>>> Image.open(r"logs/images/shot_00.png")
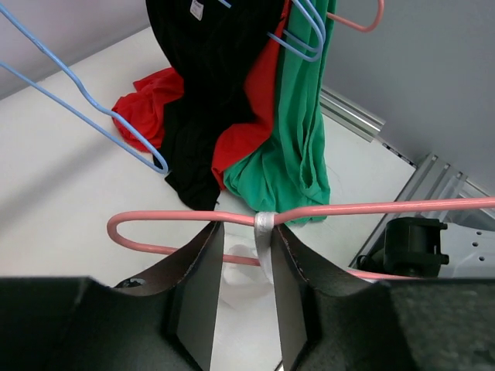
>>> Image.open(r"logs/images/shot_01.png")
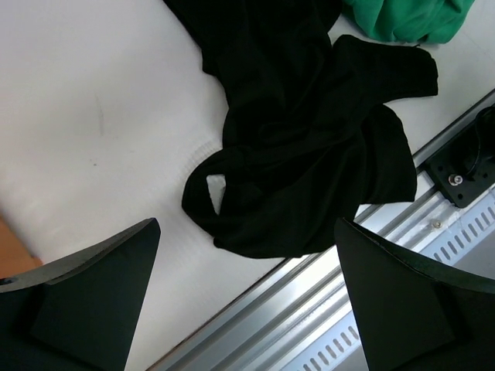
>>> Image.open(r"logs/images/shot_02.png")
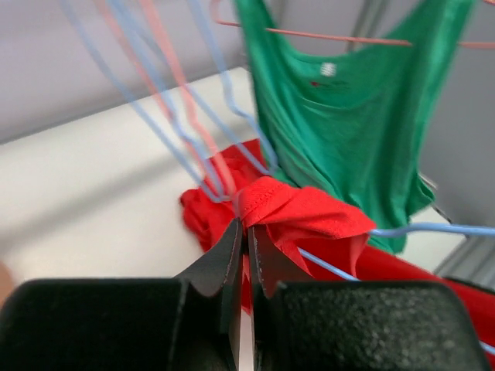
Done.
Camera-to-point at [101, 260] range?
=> 0.506m
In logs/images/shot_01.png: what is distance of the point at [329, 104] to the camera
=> 0.286m
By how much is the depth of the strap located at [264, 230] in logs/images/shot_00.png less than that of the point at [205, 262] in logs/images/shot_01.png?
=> 0.181m
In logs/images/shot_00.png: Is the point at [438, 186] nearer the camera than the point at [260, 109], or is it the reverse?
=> The point at [260, 109]
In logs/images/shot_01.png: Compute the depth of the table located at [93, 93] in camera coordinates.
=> 0.311m
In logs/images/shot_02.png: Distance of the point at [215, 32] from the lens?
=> 0.772m
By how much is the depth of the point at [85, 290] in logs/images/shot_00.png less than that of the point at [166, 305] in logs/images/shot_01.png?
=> 0.283m
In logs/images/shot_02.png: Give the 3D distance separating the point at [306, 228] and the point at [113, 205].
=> 0.514m
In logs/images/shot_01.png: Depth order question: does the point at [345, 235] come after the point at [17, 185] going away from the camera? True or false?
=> False
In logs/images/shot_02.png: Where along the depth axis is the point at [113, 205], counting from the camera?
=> 0.568m
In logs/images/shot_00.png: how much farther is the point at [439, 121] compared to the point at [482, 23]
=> 0.145m
